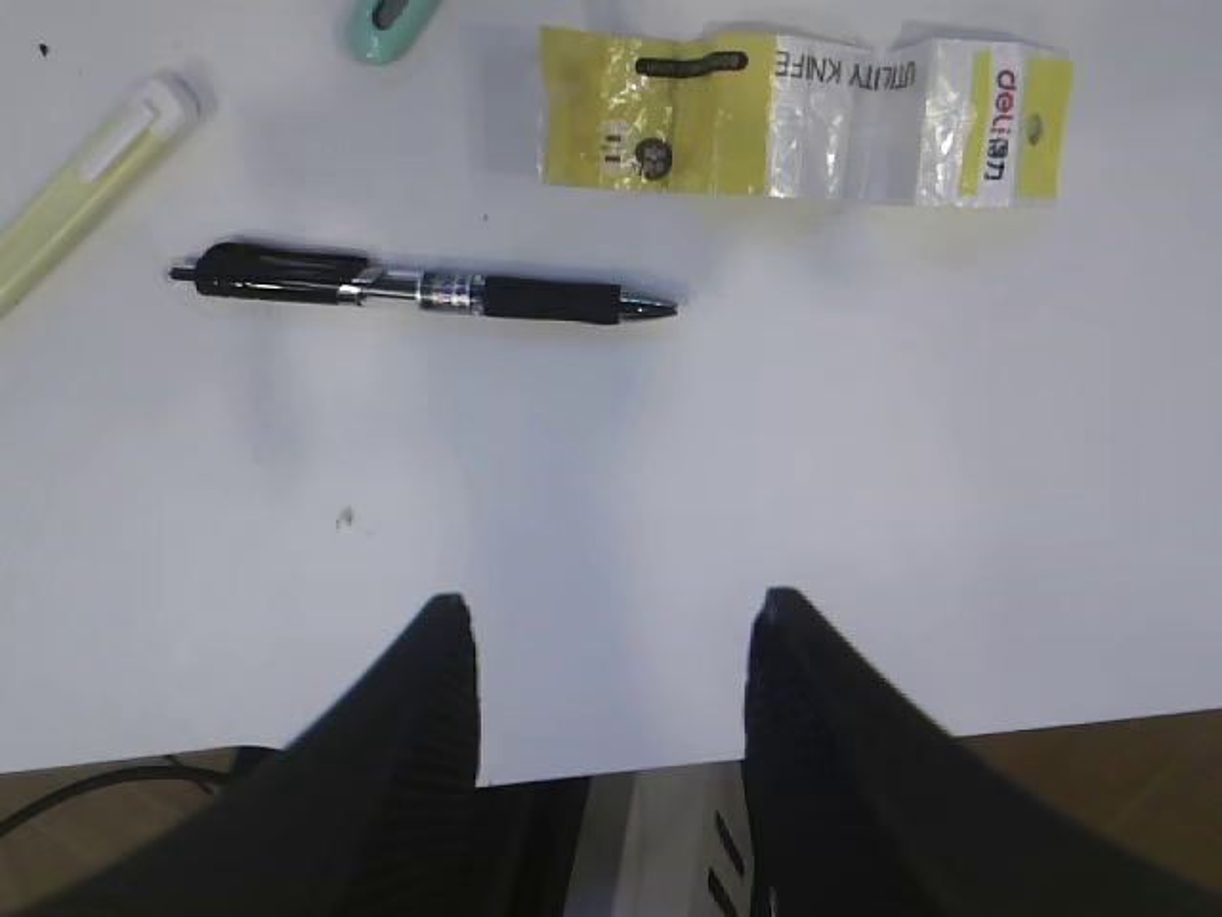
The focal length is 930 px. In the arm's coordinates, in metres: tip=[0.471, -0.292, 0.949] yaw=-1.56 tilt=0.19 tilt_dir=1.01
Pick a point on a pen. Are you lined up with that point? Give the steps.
Pen: at (235, 268)
Where the gripper would land: (681, 341)
Gap right in the image ≈ -0.127 m
Gap up in the image ≈ 0.019 m
Image right, in the arm's axes = (cos(yaw), sin(yaw)) = (cos(-1.56), sin(-1.56)) = (0.011, -1.000)
Image up, in the arm's axes = (-sin(yaw), cos(yaw)) = (1.000, 0.011)
Move = gap right × image right + gap up × image up = -0.127 × (0.011, -1.000) + 0.019 × (1.000, 0.011) = (0.018, 0.127) m
Target = tip + move = (0.471, -0.292) + (0.018, 0.127) = (0.489, -0.165) m
Distance to move = √(0.018² + 0.127²) = 0.128 m
Lined up (within 0.02 m)? 0.128 ≥ 0.02, so no
